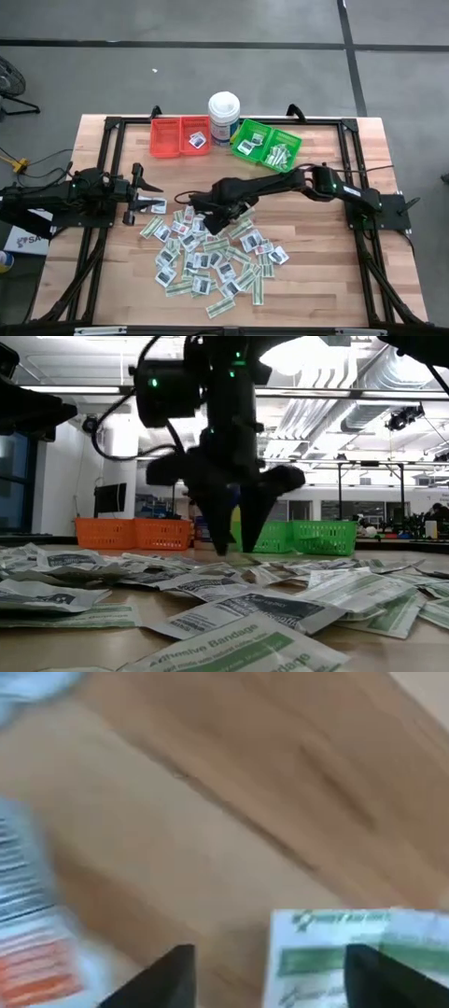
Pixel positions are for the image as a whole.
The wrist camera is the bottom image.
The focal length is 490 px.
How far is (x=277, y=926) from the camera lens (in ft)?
0.397

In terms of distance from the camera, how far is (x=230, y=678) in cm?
10.5

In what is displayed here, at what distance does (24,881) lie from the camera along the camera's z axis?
113 mm

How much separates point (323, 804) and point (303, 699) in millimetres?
24

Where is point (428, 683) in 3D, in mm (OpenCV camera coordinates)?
(45, -34, 108)

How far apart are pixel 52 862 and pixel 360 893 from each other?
0.075m

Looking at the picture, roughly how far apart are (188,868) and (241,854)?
13 millimetres

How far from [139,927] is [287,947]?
3.8 cm

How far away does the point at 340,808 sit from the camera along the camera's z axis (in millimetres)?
114

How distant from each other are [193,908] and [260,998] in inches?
1.26

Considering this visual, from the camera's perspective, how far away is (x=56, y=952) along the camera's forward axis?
0.118 meters

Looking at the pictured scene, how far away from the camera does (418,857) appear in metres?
0.119

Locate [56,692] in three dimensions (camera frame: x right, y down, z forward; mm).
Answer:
(-35, -30, 103)

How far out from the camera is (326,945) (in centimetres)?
12.4

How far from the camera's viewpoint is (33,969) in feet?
0.392

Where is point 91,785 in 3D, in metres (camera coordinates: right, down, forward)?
(-0.029, -0.012, 0.109)

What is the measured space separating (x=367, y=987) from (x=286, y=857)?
0.038 meters

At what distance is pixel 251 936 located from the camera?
122mm
